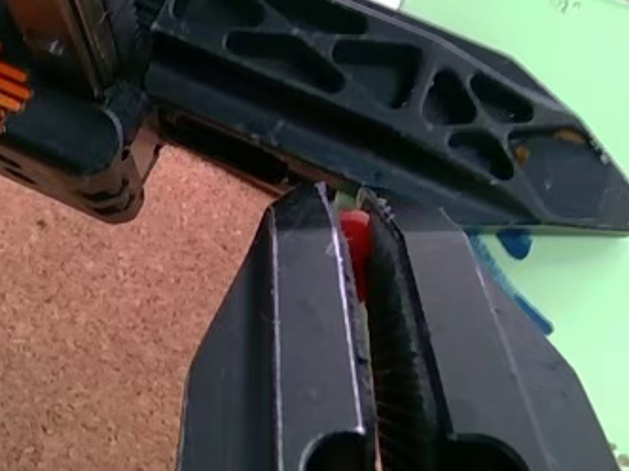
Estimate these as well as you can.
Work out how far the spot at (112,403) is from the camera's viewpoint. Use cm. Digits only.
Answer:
18.5
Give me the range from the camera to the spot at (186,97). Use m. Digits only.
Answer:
0.103
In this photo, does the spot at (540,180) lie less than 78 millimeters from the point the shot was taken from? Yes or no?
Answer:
No
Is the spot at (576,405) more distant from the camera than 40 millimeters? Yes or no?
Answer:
Yes
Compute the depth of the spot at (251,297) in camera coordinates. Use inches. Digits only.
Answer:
3.0
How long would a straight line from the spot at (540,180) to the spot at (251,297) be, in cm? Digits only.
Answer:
5.6
